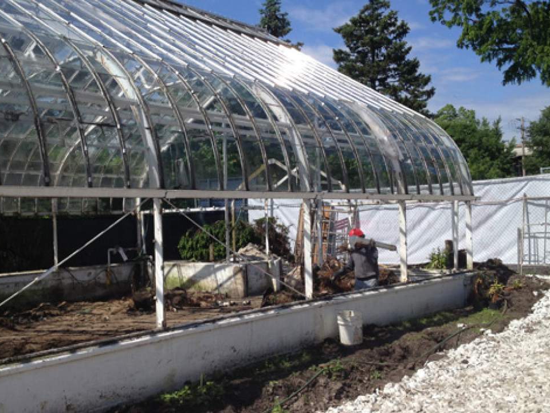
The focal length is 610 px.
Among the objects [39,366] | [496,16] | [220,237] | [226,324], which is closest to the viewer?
[39,366]

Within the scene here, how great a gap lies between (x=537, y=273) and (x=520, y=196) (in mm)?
3217

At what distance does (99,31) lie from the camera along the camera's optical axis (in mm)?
9489

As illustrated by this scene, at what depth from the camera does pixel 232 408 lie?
21.8 feet

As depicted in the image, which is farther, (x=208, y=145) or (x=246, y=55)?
(x=246, y=55)

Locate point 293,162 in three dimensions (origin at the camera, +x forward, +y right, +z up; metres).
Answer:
(10.10, 0.29, 0.73)

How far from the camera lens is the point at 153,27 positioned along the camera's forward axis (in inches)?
474

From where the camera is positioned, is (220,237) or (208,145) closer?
(208,145)

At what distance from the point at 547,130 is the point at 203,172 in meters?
37.8

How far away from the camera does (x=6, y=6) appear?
8.69 m

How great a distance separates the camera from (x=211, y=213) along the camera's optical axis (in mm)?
18360

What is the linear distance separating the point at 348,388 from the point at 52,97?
5045 mm

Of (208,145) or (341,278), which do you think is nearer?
(208,145)

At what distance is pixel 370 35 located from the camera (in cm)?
3904

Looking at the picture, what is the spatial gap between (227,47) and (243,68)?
2.06m

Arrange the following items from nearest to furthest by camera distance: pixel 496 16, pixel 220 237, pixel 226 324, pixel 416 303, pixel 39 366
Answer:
pixel 39 366 < pixel 226 324 < pixel 416 303 < pixel 220 237 < pixel 496 16

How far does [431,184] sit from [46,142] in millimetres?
8937

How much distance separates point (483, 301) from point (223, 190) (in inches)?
312

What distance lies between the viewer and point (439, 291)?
13.1 metres

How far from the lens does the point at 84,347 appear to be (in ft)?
22.1

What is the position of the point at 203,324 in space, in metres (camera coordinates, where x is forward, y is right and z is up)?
(8.02, -0.95, -1.55)

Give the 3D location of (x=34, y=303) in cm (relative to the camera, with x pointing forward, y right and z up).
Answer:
(1285, -515, -206)

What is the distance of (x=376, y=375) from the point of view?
8.03 meters
